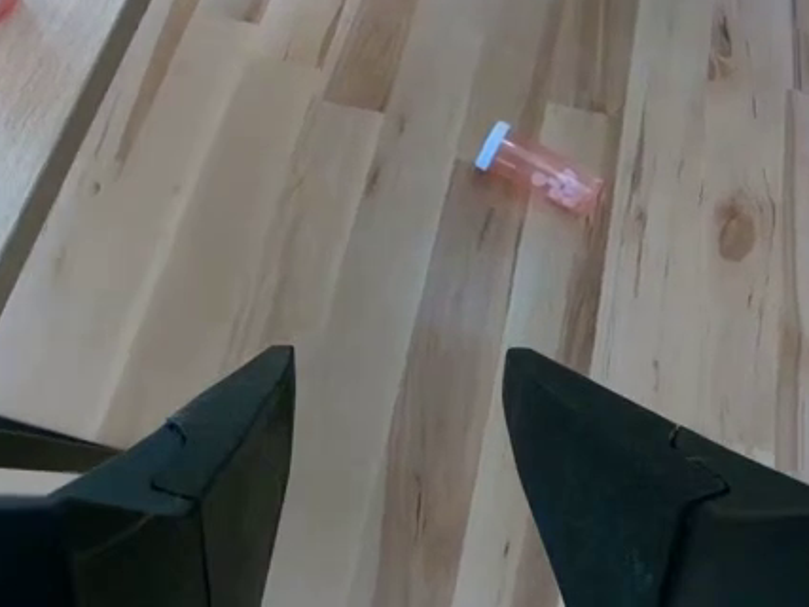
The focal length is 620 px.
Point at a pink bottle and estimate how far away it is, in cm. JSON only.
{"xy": [521, 160], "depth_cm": 33.3}
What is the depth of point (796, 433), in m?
0.280
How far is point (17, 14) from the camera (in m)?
0.196
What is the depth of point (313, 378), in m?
0.294
